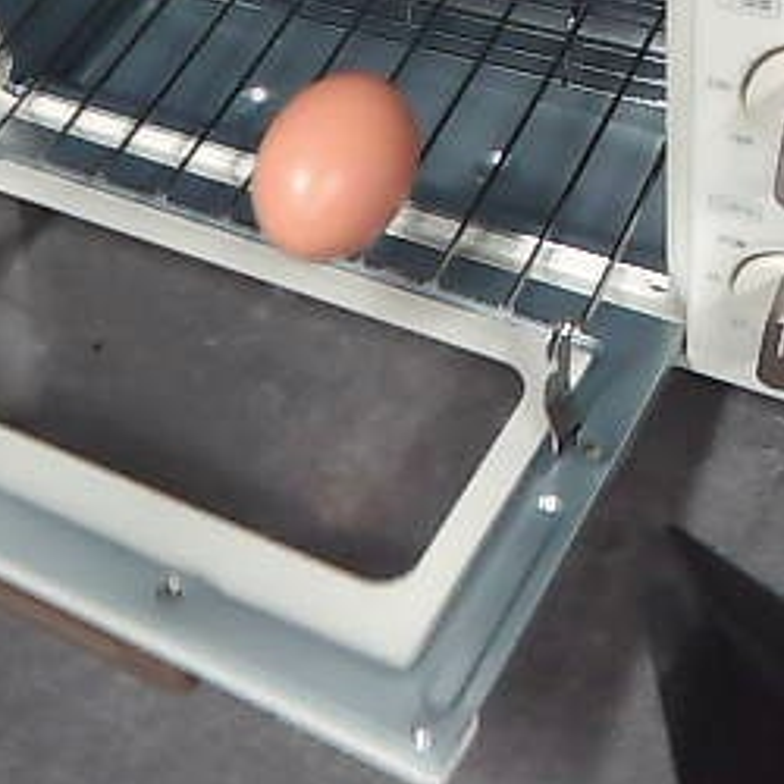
- Ignore everything else; how wide is the egg located at x=337, y=158?
- About 1.6 inches across.
- What's the depth to the egg located at x=337, y=158?
- Roughly 14.7 inches.
